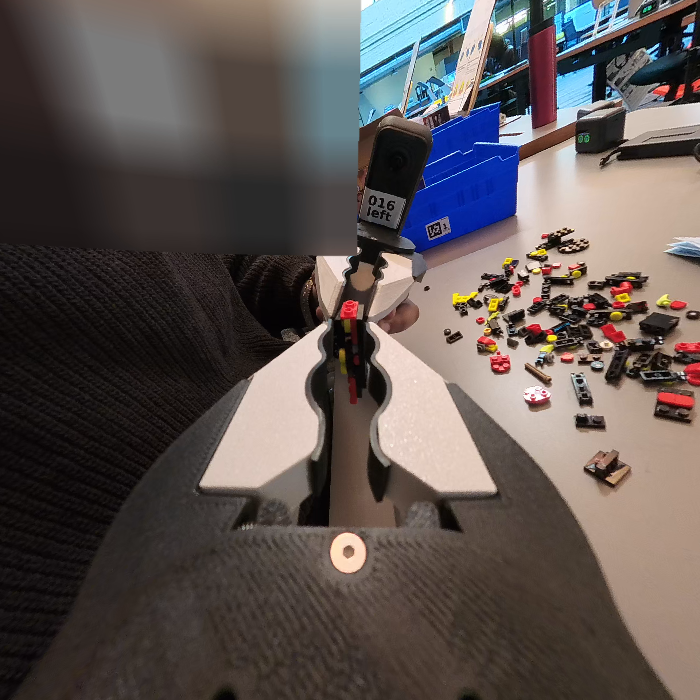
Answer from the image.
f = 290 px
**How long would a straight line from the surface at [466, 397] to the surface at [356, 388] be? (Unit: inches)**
3.2

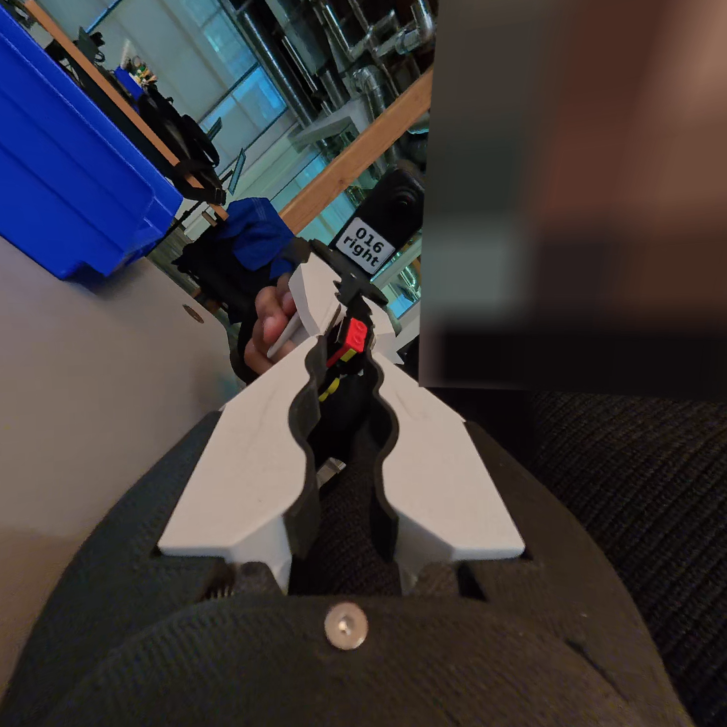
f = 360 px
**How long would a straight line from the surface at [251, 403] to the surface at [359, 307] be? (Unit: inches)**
5.6

